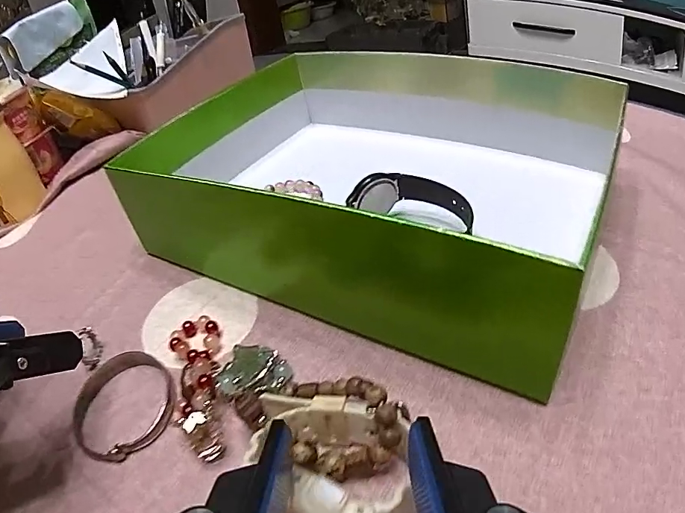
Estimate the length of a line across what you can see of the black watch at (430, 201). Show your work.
True size ≈ 6.7 cm
Opposite edges: (356, 185), (472, 211)
Size in the image = √((472 - 356)² + (211 - 185)²) = 119 px
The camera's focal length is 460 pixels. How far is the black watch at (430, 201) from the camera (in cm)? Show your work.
Distance from the camera = focal length · true size / size in the image = 460 · 6.7 / 119 = 25.9 cm
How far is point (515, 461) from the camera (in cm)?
16.4
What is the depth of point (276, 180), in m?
0.34
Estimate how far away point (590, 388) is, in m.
0.18
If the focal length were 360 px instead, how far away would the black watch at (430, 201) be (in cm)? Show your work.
Distance from the camera = focal length · true size / size in the image = 360 · 6.7 / 119 = 20.3 cm
